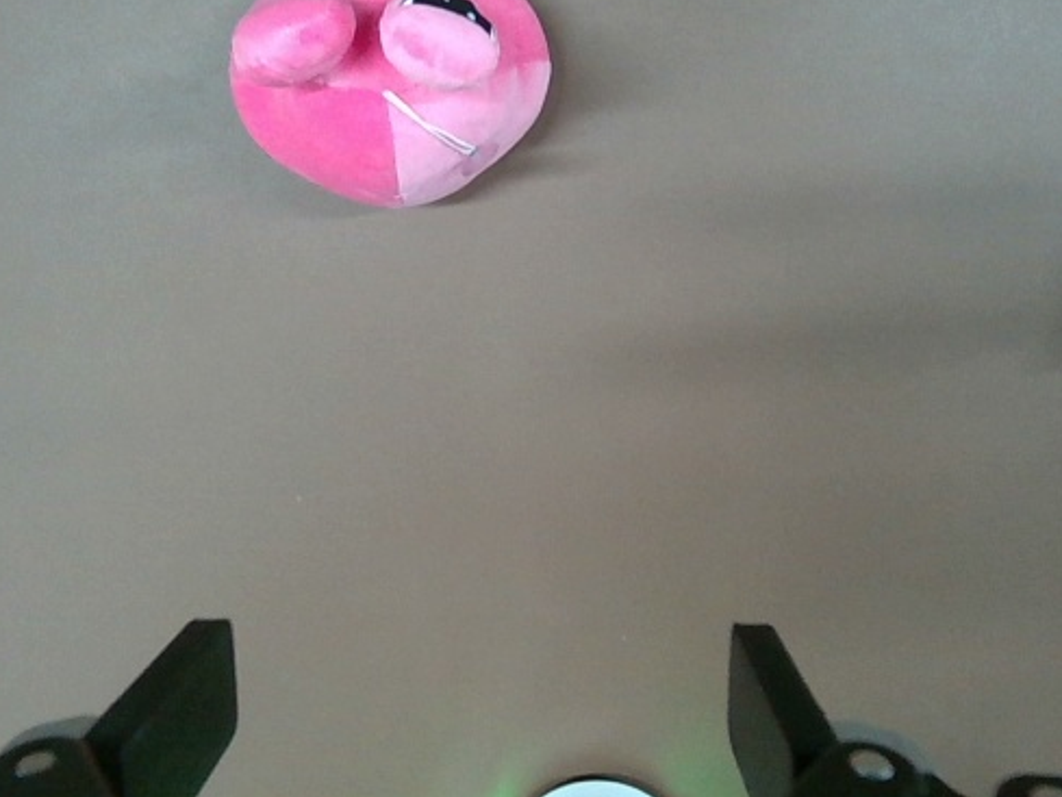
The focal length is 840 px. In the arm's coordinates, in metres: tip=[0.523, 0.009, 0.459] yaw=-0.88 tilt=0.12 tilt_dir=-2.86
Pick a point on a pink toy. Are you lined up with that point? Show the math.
Pink toy: pixel (389, 70)
Spot straight below the gripper: (553, 320)
Error right in the picture ≈ -0.071 m
Error up in the picture ≈ 0.151 m
Picture right, in the arm's axes = (cos(yaw), sin(yaw)) = (cos(-0.88), sin(-0.88)) = (0.637, -0.771)
Picture up, in the arm's axes = (-sin(yaw), cos(yaw)) = (0.771, 0.637)
Move = error right × picture right + error up × picture up = -0.071 × (0.637, -0.771) + 0.151 × (0.771, 0.637) = (0.071, 0.151) m
New position = tip + move = (0.523, 0.009) + (0.071, 0.151) = (0.594, 0.160) m
Distance to move = √(0.071² + 0.151²) = 0.167 m
Lined up (within 0.02 m)? 0.167 ≥ 0.02, so no
